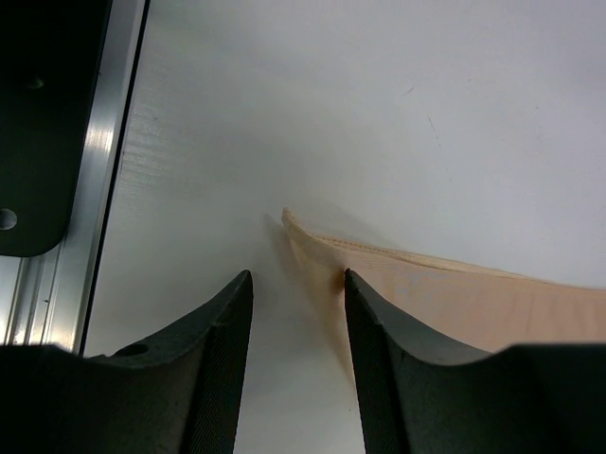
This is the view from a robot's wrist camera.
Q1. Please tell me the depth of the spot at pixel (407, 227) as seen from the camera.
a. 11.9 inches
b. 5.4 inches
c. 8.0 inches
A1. c. 8.0 inches

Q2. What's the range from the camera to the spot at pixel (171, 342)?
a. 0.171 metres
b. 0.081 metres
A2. b. 0.081 metres

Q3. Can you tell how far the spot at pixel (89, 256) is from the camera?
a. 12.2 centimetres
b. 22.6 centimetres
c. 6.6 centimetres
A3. a. 12.2 centimetres

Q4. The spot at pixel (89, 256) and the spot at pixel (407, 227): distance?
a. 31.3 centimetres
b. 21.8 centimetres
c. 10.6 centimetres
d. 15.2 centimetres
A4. d. 15.2 centimetres

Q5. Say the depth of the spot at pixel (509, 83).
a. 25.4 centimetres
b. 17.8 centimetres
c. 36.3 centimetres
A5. a. 25.4 centimetres

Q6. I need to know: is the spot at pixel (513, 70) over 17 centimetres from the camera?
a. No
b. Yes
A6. b. Yes

